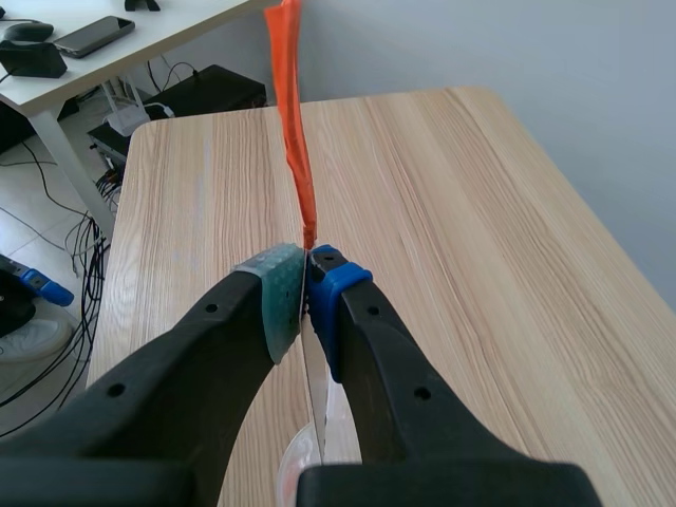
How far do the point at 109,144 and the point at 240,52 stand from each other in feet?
1.599

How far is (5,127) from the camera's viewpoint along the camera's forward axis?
1837 millimetres

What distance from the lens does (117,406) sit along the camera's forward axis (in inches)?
2.37

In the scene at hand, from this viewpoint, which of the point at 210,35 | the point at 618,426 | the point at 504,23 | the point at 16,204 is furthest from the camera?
the point at 16,204

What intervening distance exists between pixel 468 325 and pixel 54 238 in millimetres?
1645

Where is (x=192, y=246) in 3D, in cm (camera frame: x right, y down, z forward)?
(-18.2, -0.6, 49.5)

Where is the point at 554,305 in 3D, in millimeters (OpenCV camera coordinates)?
(225, 59, 442)

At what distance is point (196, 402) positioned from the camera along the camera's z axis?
7.5 cm

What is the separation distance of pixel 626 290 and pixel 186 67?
139.5cm

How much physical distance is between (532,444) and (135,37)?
0.985m

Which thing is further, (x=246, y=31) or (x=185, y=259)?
(x=246, y=31)

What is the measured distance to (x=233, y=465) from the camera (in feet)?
1.138

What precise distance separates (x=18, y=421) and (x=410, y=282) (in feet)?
4.170

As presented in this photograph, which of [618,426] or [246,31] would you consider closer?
[618,426]

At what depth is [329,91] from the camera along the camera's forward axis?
1255mm

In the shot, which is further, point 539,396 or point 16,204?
point 16,204

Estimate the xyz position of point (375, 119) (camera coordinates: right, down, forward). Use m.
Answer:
(0.048, -0.208, 0.652)

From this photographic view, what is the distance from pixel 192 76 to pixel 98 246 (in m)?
0.571

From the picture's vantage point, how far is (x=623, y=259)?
0.480 metres

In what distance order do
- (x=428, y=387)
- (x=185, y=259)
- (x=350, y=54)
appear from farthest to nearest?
(x=350, y=54)
(x=185, y=259)
(x=428, y=387)

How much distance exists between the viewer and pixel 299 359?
0.406 m

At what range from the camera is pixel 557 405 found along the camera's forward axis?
14.81 inches

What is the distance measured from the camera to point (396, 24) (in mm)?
954
